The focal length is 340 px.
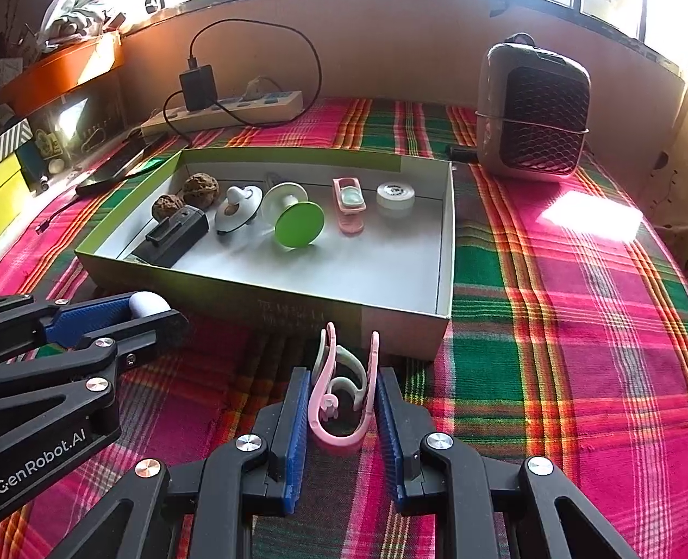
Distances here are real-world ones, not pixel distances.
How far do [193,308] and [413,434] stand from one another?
0.145 meters

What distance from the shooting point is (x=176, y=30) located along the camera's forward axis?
415 millimetres

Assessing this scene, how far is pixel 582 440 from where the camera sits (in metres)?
0.119

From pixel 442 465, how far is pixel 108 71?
696 millimetres

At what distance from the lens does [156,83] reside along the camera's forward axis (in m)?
0.488

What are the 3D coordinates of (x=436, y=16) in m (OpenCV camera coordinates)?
(0.136, -0.388, 0.364)

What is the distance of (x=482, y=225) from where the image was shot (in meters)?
0.234

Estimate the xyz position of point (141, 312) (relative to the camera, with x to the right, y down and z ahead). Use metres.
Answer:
(-0.091, 0.014, 0.130)

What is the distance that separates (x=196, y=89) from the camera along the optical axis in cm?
40.1

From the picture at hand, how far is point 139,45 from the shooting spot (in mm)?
430

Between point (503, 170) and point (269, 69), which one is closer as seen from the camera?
point (503, 170)

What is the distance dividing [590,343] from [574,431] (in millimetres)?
61

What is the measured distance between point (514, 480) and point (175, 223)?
23.4 cm

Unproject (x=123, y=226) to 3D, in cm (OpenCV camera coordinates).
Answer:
(-17.5, -4.4, 22.2)

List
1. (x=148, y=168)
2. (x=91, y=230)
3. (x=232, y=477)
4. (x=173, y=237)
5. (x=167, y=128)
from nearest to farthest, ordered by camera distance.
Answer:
(x=232, y=477) < (x=173, y=237) < (x=91, y=230) < (x=148, y=168) < (x=167, y=128)

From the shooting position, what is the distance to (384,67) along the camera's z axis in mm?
443

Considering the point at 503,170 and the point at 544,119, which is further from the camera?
the point at 503,170

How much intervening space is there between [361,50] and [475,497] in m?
0.546

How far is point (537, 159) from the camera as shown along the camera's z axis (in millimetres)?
259

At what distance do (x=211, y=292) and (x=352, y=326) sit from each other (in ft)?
0.241

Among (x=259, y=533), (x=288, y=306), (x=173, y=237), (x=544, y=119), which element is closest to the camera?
(x=259, y=533)

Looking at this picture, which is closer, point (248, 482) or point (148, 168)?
point (248, 482)

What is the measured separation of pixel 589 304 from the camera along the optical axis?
178mm
